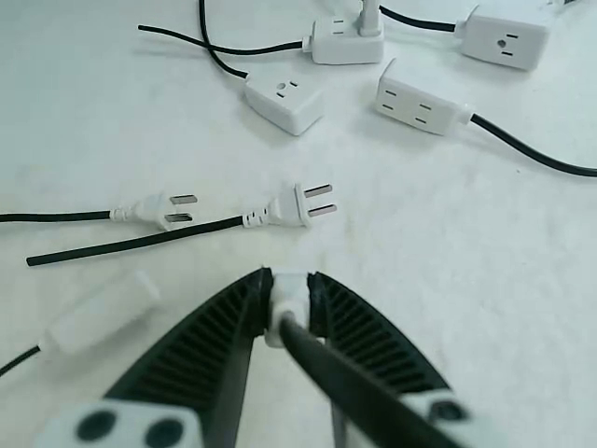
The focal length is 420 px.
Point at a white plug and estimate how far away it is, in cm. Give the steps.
Pixel: (502, 35)
Edge pixels: (460, 21), (546, 41)
Span in the image = √((546 - 460)² + (41 - 21)²) = 88 px
Physical span ≈ 4.8 cm
Distance from the camera = focal length × physical span / span in the image = 420 × 4.8 / 88 = 22.9 cm
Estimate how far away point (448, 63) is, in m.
0.267
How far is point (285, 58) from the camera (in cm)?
29.2
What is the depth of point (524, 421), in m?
0.173
